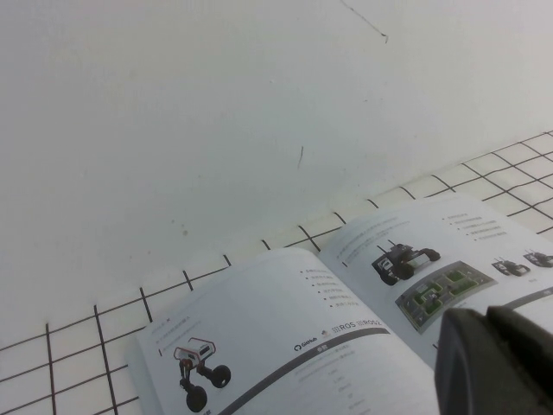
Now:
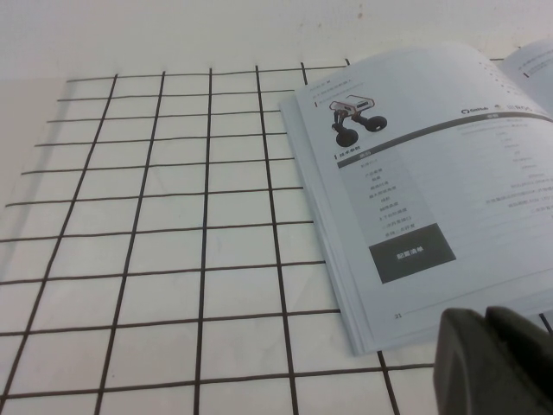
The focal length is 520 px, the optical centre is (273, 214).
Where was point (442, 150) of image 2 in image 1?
[285, 406]
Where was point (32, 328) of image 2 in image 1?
out of view
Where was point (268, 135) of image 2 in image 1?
[119, 406]
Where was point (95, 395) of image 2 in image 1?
out of view
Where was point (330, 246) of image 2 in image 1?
out of view
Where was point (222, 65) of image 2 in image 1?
[58, 317]
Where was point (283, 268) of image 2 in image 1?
out of view
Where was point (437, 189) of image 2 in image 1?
out of view
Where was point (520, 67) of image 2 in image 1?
[338, 256]
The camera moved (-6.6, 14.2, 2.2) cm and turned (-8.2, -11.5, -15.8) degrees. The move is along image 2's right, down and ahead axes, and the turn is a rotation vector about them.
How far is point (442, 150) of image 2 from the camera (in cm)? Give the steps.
In image 1: (285, 406)
Lens distortion: small
Without the rotation = (285, 406) rotated by (8.2, 11.5, 15.8) degrees = (345, 338)
Shift in y = 338 − 150 = 188 px
Pixels from centre = 338 − 214 = 124 px
Depth = (focal length × move down − pixels from centre × move ahead) / shift = (520 × 14.2 − 124 × 2.2) / 188 = (7384 − 272.8) / 188 = 7111.2 / 188 = 37.8 cm
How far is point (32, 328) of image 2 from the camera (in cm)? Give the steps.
In image 1: out of view, so can't triangulate
Depth ≈ 32.0 cm
